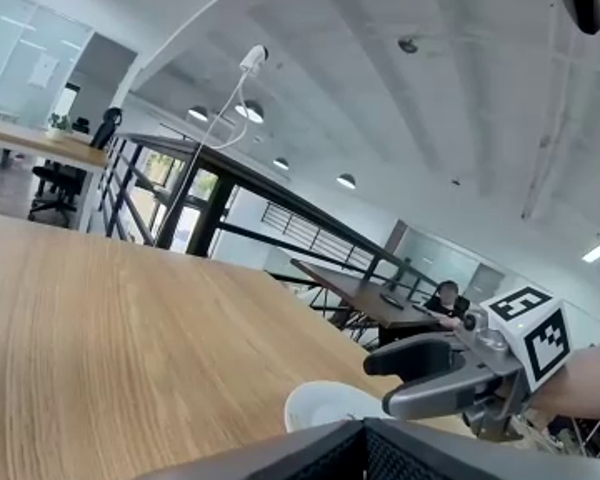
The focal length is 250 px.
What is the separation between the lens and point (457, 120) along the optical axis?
365.9 centimetres

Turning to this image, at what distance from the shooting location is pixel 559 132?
196.9cm

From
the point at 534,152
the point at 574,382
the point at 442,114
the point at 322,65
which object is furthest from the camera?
the point at 322,65

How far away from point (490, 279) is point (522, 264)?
2.850ft

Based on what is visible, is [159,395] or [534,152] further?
[534,152]

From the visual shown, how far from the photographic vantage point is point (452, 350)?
0.210 meters

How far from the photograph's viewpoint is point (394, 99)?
418.1 centimetres

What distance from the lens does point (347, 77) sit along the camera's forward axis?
4.310m

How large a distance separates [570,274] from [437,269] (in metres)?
3.180

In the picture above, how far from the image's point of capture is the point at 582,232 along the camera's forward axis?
3.005m

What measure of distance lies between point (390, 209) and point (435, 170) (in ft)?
4.959

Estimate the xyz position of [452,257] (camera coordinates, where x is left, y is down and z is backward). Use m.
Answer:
(-3.786, 0.324, -5.572)

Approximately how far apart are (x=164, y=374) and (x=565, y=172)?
4.683m

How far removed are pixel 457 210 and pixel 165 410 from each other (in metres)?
6.541

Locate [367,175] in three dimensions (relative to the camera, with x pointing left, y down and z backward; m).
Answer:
(-1.821, -1.840, -6.919)

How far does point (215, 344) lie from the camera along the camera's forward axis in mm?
287

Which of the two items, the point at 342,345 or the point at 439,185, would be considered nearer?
the point at 342,345

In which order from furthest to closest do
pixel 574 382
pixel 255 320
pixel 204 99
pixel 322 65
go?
1. pixel 204 99
2. pixel 322 65
3. pixel 255 320
4. pixel 574 382

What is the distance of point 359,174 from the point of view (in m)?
7.057

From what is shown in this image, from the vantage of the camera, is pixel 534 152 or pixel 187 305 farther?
pixel 534 152

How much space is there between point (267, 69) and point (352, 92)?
6.033ft

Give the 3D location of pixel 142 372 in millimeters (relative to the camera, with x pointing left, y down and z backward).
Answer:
(146, 109, -194)

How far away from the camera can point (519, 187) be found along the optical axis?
3.818 m
